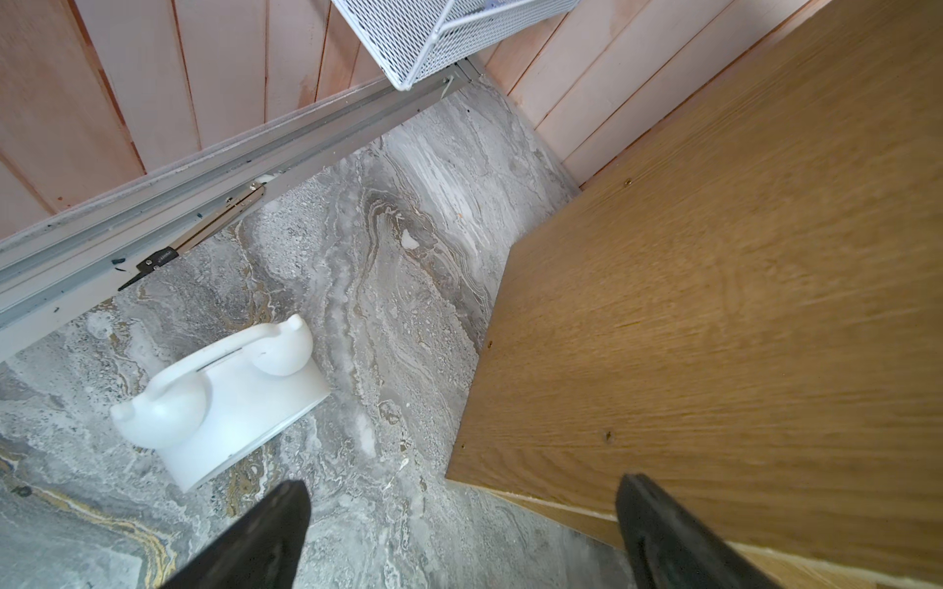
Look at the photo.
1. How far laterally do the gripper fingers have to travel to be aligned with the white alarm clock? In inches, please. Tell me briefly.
About 4.6 inches to the left, I think.
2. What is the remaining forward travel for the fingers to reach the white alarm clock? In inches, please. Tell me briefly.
Around 2.3 inches to go.
